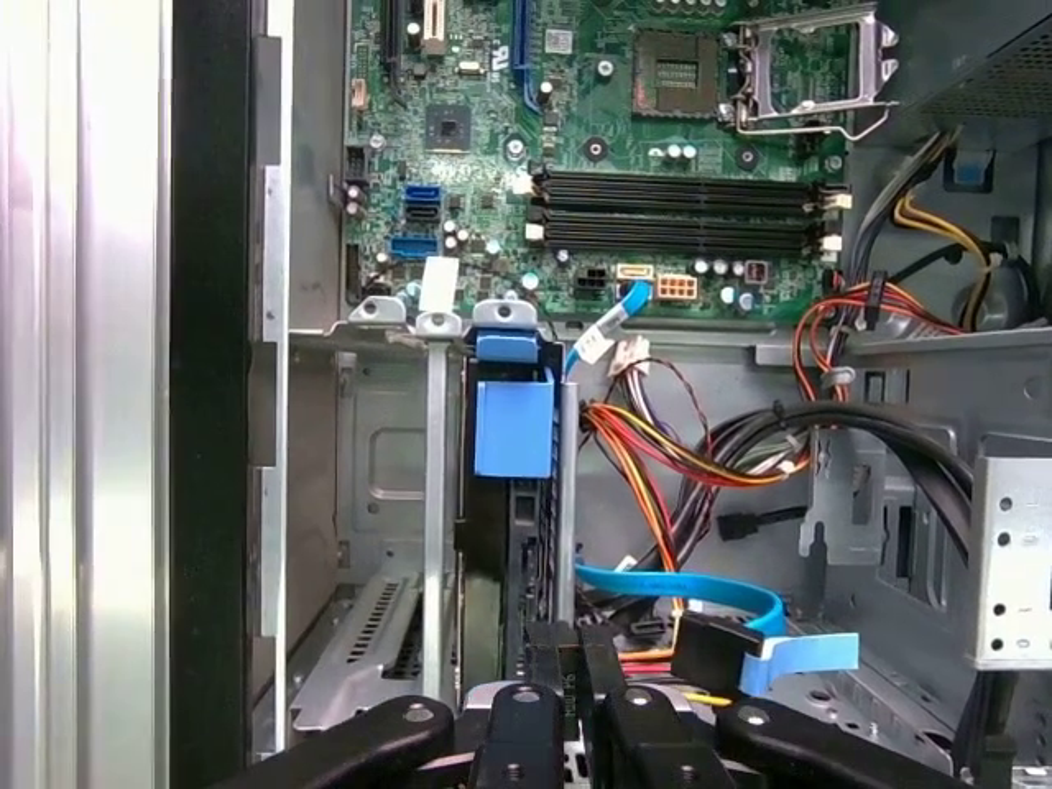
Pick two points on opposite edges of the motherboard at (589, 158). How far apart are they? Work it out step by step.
Actual size ~ 24.2 cm
Opposite edges: (347, 157), (844, 161)
Apparent size = sqrt((844 - 347)**2 + (161 - 157)**2) = 497 px
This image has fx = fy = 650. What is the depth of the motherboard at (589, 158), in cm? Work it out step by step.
Distance from the camera = focal length * actual size / apparent size = 650 * 24.2 / 497 = 31.6 cm
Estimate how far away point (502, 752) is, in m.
0.092
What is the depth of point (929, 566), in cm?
32.0
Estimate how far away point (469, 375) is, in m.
0.180
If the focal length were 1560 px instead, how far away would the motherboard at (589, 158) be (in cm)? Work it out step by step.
Distance from the camera = focal length * actual size / apparent size = 1560 * 24.2 / 497 = 76.0 cm
